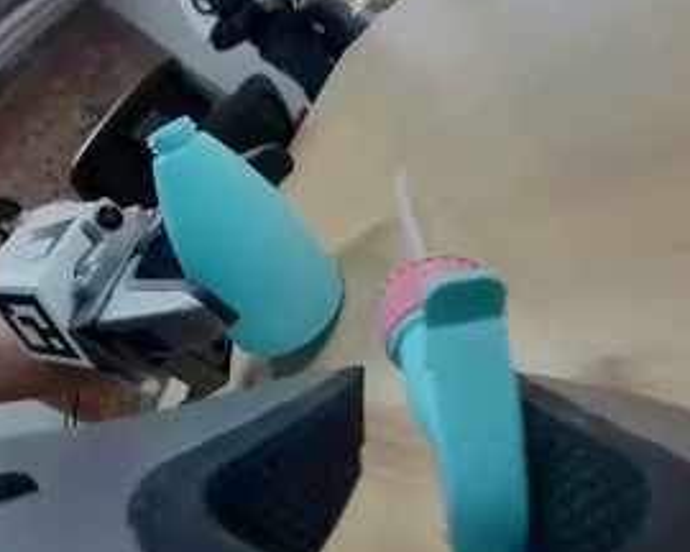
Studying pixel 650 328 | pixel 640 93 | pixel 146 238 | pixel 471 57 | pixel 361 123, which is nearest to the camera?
pixel 650 328

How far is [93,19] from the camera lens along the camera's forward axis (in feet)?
8.684

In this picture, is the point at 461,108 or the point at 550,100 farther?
the point at 461,108

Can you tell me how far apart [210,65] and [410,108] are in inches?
134.62

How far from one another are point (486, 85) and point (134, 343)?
28.1 cm

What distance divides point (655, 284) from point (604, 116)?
0.091 meters

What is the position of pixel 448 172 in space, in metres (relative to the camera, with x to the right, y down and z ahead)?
(0.067, -0.067, 0.239)

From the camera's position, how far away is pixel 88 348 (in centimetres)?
20.9

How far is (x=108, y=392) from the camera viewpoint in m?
2.531

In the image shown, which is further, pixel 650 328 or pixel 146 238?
pixel 146 238

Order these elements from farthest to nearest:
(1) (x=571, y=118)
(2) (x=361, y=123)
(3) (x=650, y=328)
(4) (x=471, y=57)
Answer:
(2) (x=361, y=123) → (4) (x=471, y=57) → (1) (x=571, y=118) → (3) (x=650, y=328)

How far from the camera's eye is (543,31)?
0.211 m

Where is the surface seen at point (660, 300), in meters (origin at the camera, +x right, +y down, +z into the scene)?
(0.099, 0.013, 0.100)

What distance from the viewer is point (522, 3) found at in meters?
0.253

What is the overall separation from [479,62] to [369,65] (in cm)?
34.9

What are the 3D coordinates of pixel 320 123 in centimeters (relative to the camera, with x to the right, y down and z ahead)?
(-4.7, -25.2, 62.0)

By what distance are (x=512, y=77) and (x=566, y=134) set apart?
0.087m

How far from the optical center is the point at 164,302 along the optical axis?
17.8 centimetres

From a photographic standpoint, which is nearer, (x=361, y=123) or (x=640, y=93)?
(x=640, y=93)

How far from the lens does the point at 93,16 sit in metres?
2.651

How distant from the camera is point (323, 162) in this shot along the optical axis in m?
0.493

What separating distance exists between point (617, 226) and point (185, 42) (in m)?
3.684

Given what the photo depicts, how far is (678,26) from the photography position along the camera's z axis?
0.380 ft
